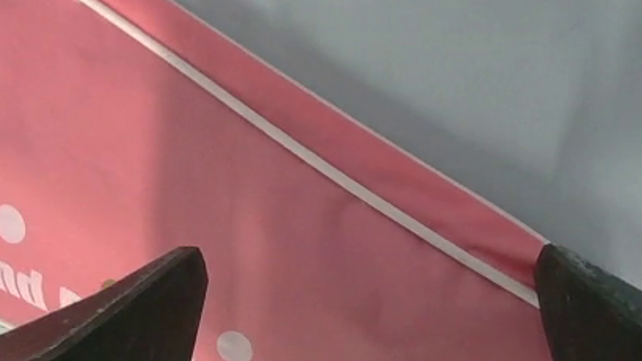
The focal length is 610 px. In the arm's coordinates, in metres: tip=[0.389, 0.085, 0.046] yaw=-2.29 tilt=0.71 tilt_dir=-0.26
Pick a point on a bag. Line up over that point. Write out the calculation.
Bag: at (65, 129)
Where the gripper would land: (379, 235)
Error right in the picture ≈ -0.094 m
Error up in the picture ≈ 0.024 m
Picture right, in the arm's axes = (cos(yaw), sin(yaw)) = (cos(-2.29), sin(-2.29)) = (-0.659, -0.752)
Picture up, in the arm's axes = (-sin(yaw), cos(yaw)) = (0.752, -0.659)
Move = error right · picture right + error up · picture up = -0.094 · (-0.659, -0.752) + 0.024 · (0.752, -0.659) = (0.080, 0.055) m
New position = tip + move = (0.389, 0.085) + (0.080, 0.055) = (0.469, 0.140) m
Length of the move = √(0.080² + 0.055²) = 0.097 m
Lined up already (within 0.02 m)? 0.097 ≥ 0.02, so no
